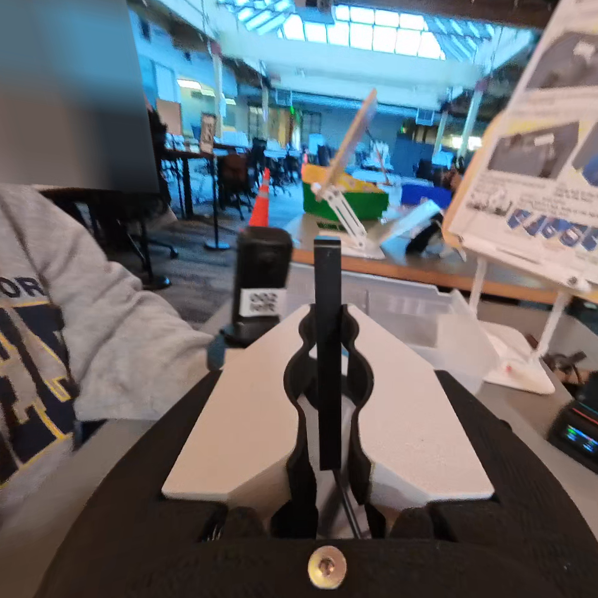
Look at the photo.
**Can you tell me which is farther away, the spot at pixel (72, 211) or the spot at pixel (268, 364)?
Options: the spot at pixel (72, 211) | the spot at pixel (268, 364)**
the spot at pixel (72, 211)

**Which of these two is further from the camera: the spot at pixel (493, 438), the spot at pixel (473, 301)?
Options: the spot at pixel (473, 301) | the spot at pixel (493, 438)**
the spot at pixel (473, 301)

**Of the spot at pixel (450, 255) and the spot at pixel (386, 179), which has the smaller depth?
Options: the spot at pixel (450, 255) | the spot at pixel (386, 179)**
the spot at pixel (450, 255)

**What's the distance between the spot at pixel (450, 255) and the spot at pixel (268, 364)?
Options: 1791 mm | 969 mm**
969 mm

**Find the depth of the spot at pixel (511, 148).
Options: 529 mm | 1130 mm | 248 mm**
529 mm

